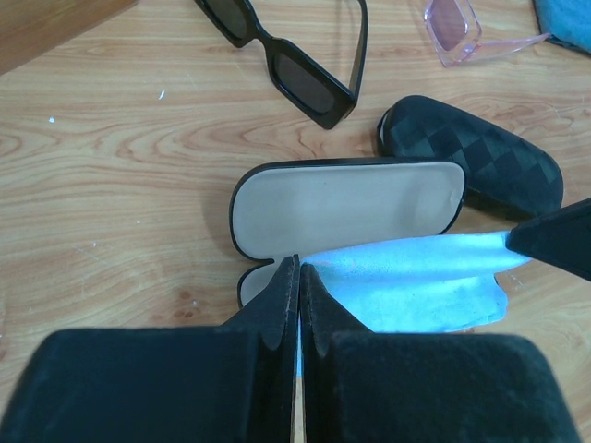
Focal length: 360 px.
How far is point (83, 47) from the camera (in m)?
0.225
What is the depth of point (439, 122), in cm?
25.1
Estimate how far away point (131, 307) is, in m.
0.195
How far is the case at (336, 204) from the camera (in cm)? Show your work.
Real size ≈ 14.6 cm
Edges: (233, 242), (452, 162)
Size in pixels = √((452 - 233)² + (242 - 162)²) = 233 px
Depth = focal length × real size / size in pixels = 360 × 14.6 / 233 = 22.6 cm
